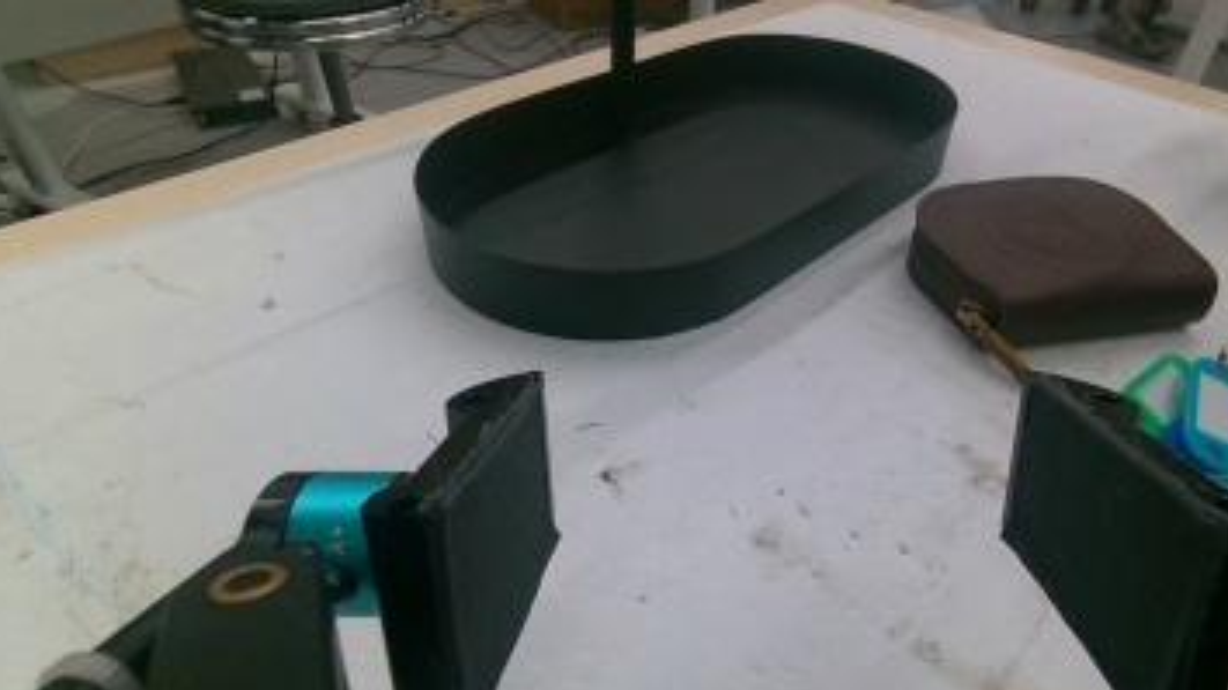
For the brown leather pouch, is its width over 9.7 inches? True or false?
false
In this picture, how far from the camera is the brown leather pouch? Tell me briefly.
The range from the camera to the brown leather pouch is 11.4 inches.
